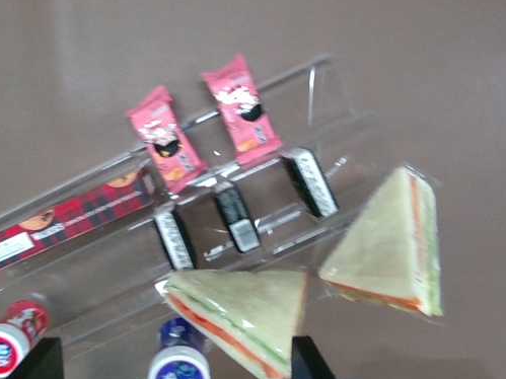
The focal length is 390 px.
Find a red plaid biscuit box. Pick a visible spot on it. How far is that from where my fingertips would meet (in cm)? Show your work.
Where the fingertips would meet: at (180, 340), depth ≈ 15.5 cm
Red plaid biscuit box: at (123, 196), depth ≈ 44.2 cm
Forward = object depth − fingertip depth = 44.2 − 15.5 = 28.7 cm
Right of the fingertips ≈ -8.3 cm
Down from the fingertips ≈ -6.5 cm
Total distance = √(forward² + right² + down²) = √(28.7² + (-8.3)² + (-6.5)²) = 30.6 cm
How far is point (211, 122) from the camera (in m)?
0.535
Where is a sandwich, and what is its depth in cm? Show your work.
Location: (384, 261)
Edge pixels: (357, 218), (438, 277)
Apparent span = √((438 − 357)² + (277 − 218)²) = 100 px
Physical span ≈ 9.1 cm
Distance = focal length × physical span ÷ apparent span = 390 × 9.1 ÷ 100 = 35.5 cm
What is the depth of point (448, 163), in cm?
55.8
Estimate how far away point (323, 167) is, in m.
0.554
